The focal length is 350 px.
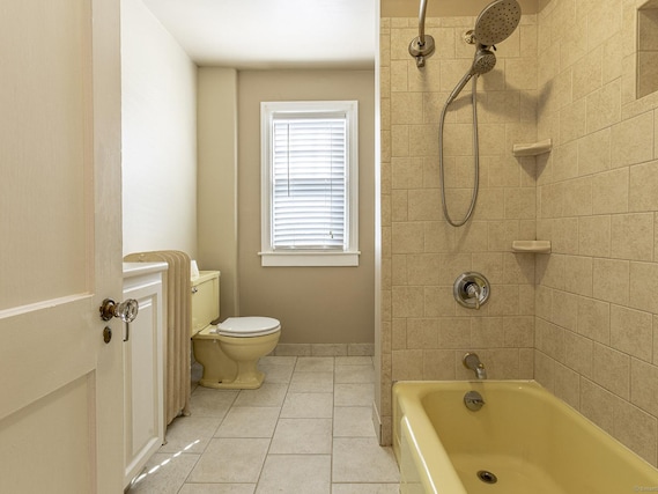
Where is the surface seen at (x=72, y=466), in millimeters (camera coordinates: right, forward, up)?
(-539, 746, -461)

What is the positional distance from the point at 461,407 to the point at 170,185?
2.31 metres

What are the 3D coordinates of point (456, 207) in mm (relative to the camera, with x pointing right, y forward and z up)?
(612, 1686, 189)

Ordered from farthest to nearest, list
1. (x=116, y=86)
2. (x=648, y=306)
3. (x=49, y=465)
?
(x=648, y=306)
(x=116, y=86)
(x=49, y=465)

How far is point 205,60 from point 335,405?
111 inches

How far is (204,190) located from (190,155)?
0.31m

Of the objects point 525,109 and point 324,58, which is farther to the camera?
point 324,58

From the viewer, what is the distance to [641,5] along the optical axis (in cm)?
109

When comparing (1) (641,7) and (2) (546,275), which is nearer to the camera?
(1) (641,7)

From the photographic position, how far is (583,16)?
4.39ft

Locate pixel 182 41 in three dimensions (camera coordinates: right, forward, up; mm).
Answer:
(-1092, 2636, 1533)

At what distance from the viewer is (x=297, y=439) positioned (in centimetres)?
185

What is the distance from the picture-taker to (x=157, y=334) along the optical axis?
164 cm

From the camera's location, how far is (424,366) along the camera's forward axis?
1.70m

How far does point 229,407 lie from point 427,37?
90.5 inches

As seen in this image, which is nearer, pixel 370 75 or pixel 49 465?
pixel 49 465

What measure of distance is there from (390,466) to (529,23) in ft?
7.12

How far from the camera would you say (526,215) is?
168 centimetres

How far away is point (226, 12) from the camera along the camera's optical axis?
2.30 metres

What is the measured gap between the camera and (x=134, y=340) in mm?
1438

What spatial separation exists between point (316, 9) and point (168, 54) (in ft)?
3.59

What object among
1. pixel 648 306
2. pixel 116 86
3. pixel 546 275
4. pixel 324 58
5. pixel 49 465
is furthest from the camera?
pixel 324 58

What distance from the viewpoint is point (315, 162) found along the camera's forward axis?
3.11 meters
